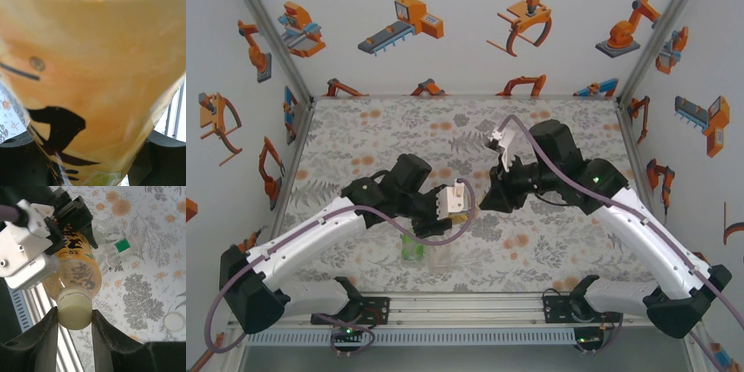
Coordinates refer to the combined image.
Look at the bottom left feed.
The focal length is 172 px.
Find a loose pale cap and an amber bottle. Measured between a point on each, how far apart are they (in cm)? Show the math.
Loose pale cap: pixel (174, 321), depth: about 37.3 cm
Amber bottle: pixel (79, 275), depth: about 16.5 cm
Difference in the image plane: about 22.7 cm
Depth difference = 37.3 - 16.5 = 20.8 cm
Straight-line distance = sqrt(difference in the image plane^2 + depth difference^2) = sqrt(22.7^2 + 20.8^2) = 30.8 cm
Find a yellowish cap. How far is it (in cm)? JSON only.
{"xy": [74, 310], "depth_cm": 13.6}
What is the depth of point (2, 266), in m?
0.129
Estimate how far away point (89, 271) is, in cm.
16.8
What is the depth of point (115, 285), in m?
0.421
